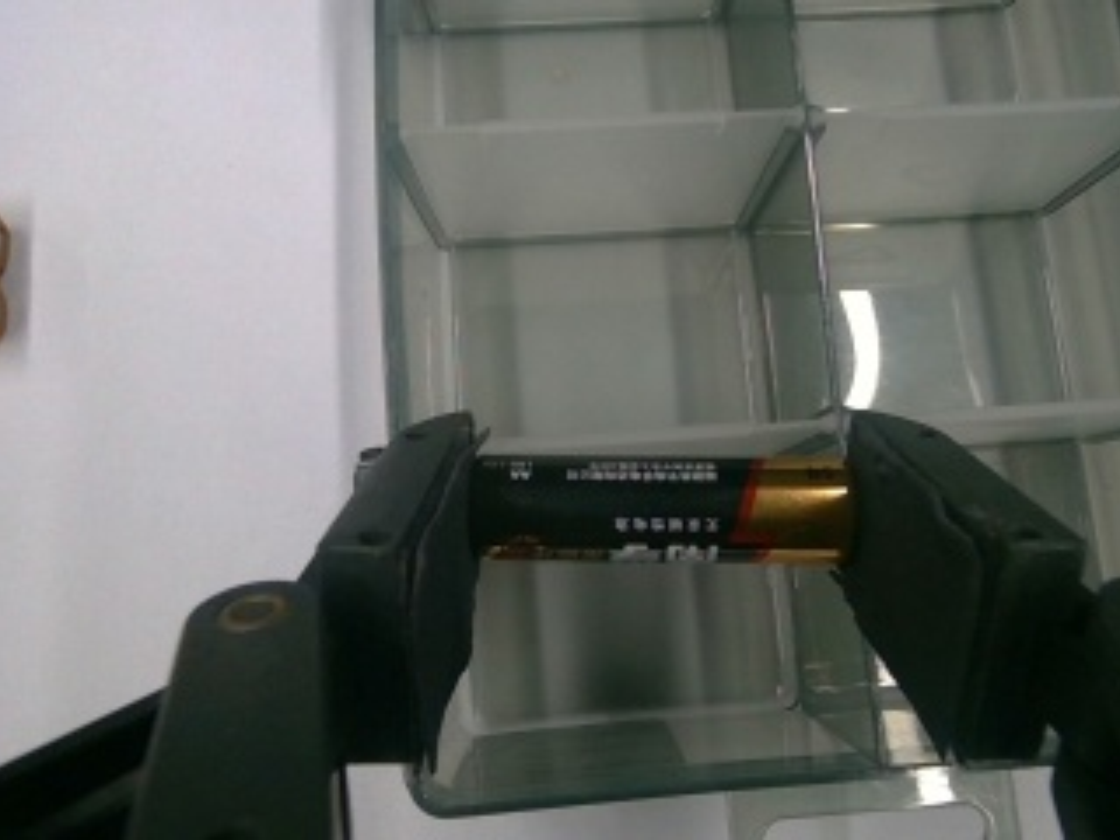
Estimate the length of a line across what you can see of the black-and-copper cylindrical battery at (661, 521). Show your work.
Physical size ≈ 1.1 cm
Edges: (661, 460), (661, 561)
Size in pixels = 561 - 460 = 101 px
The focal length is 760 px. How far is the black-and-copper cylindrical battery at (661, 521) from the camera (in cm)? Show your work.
Depth = focal length · physical size / size in pixels = 760 · 1.1 / 101 = 8.3 cm
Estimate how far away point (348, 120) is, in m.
0.159
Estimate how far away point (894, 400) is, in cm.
15.1
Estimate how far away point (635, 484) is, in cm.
8.4
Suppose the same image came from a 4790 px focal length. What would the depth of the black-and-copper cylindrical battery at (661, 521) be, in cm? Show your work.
Depth = focal length · physical size / size in pixels = 4790 · 1.1 / 101 = 52.2 cm
